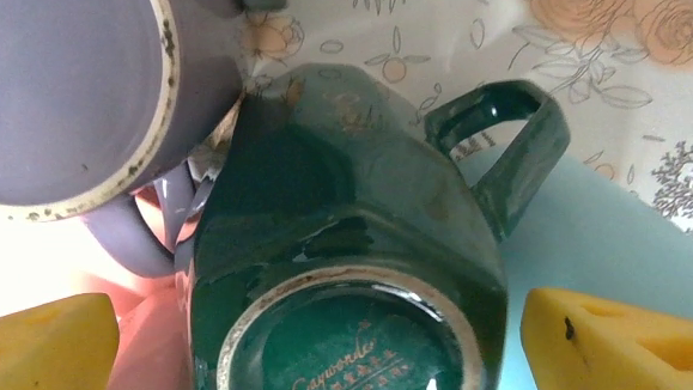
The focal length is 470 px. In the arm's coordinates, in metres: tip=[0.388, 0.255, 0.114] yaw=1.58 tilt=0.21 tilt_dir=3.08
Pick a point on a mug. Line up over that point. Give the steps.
Mug: at (342, 287)
Spot straight below the gripper: (319, 312)
Offset right in the picture ≈ 0.004 m
Offset up in the picture ≈ 0.014 m
Picture right, in the arm's axes = (cos(yaw), sin(yaw)) = (cos(1.58), sin(1.58)) = (-0.009, 1.000)
Picture up, in the arm's axes = (-sin(yaw), cos(yaw)) = (-1.000, -0.009)
Move = offset right × picture right + offset up × picture up = 0.004 × (-0.009, 1.000) + 0.014 × (-1.000, -0.009) = (-0.014, 0.004) m
Target = tip + move = (0.388, 0.255) + (-0.014, 0.004) = (0.374, 0.259) m
Distance to move = √((-0.014)² + 0.004²) = 0.015 m
Lined up already (within 0.02 m)? 0.015 < 0.02, so yes
